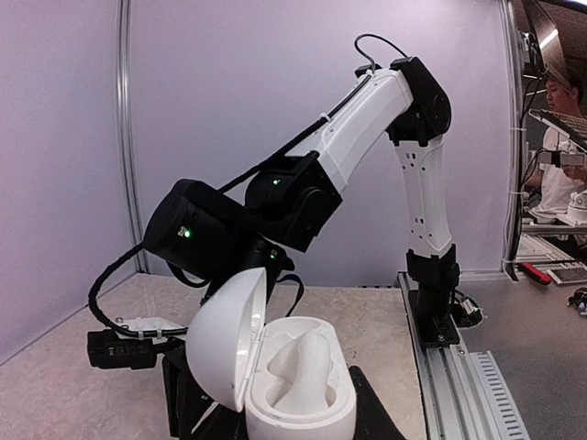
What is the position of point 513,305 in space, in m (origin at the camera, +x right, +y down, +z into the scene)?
(0.452, 0.175, 0.549)

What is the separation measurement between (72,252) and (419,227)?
0.752 m

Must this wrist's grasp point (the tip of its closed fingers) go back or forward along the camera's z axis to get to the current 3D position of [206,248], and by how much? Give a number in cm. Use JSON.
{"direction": "forward", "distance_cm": 15.3}

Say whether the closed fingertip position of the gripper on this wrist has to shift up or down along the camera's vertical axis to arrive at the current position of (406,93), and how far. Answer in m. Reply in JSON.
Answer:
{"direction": "up", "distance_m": 0.201}

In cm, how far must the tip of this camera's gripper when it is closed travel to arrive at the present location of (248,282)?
3.6

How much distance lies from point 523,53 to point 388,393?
30.33 inches

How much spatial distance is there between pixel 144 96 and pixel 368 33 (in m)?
0.615

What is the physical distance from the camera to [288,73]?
2.348 feet

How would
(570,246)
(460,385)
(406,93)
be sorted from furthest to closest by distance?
(570,246), (406,93), (460,385)

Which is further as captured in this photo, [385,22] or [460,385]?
[385,22]

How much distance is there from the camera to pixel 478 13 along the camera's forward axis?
585mm

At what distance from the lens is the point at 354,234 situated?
77.9cm

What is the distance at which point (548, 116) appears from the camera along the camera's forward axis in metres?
0.516

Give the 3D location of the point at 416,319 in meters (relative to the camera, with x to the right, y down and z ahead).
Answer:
(0.225, 0.181, 0.548)

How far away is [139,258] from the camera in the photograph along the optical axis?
0.906m

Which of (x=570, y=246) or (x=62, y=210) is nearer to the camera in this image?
(x=62, y=210)

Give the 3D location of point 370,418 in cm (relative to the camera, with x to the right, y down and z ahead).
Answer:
(1.7, 4.5, 6.4)

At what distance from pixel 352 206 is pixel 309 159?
49.4 centimetres

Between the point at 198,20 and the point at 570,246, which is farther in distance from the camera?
the point at 570,246

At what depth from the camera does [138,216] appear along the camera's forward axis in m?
0.883

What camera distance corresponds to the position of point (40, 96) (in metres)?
0.523

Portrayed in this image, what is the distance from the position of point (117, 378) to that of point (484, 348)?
59.2cm

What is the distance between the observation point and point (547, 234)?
3.243ft

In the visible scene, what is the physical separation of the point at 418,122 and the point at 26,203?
0.735 m

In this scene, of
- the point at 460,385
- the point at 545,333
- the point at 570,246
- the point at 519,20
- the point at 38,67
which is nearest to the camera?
the point at 460,385

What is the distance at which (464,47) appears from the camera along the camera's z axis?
617 mm

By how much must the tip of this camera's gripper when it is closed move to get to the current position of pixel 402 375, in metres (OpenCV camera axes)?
(0.156, 0.176, 0.326)
